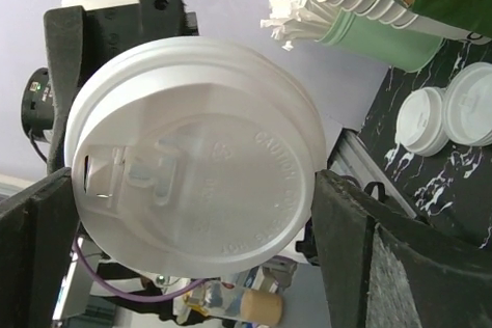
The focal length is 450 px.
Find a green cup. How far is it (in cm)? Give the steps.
Location: (405, 48)
Edge pixels: (330, 28), (432, 57)
Size in the image = √((432 − 330)² + (57 − 28)²) = 106 px
Real size ≈ 15.5 cm
Depth = focal length × real size / size in the image = 450 × 15.5 / 106 = 65.8 cm
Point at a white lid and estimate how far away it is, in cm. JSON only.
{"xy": [196, 133], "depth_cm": 13.3}
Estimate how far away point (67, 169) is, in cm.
13.9
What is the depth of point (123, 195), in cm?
14.0
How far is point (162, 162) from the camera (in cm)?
13.7
